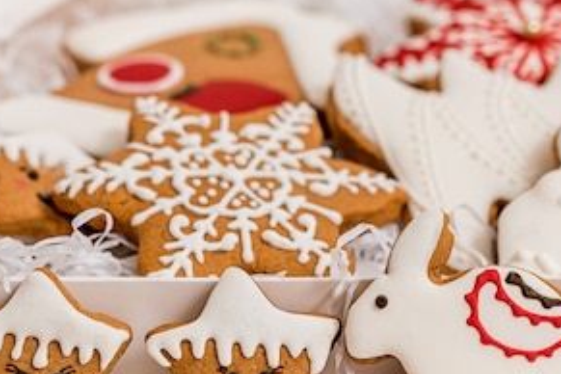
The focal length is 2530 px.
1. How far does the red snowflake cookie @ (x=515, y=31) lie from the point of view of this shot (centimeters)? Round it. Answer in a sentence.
The red snowflake cookie @ (x=515, y=31) has a depth from the camera of 70 cm.
